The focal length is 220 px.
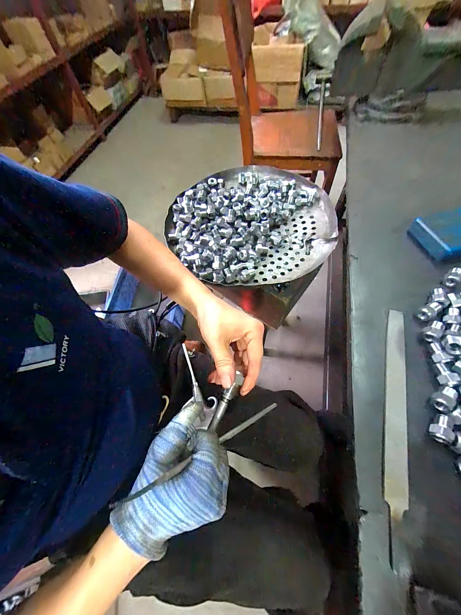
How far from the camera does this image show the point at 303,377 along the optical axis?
0.850 metres

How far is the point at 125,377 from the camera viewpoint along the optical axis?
329 mm

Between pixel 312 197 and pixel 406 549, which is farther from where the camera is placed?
pixel 312 197

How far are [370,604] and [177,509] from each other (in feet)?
0.725

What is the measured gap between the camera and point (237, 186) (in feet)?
2.050

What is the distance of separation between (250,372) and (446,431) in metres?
0.242

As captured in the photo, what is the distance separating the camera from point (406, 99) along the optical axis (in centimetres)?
66.1

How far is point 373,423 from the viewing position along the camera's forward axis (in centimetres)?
29.1

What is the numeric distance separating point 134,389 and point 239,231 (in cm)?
37.6

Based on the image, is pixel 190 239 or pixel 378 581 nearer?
pixel 378 581

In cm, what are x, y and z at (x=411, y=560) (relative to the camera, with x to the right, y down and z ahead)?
(18.5, 25.9, 22.7)

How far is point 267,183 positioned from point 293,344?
61.7cm

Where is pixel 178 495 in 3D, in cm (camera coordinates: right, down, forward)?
(-4.3, 15.5, 18.2)

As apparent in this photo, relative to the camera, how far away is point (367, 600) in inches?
8.60

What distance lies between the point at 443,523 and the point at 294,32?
2.433 m

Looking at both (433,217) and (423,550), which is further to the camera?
(433,217)

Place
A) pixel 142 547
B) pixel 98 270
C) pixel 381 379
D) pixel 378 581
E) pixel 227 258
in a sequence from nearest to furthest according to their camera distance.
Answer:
pixel 142 547 → pixel 378 581 → pixel 381 379 → pixel 227 258 → pixel 98 270

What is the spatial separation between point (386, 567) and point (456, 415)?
182 mm

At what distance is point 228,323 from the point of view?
25.7 centimetres

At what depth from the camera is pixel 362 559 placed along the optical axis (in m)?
0.232

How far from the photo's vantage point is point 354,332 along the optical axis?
1.136 feet

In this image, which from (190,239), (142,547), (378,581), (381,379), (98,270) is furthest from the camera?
(98,270)

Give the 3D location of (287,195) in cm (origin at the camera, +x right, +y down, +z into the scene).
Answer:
(14.2, -27.9, 55.5)
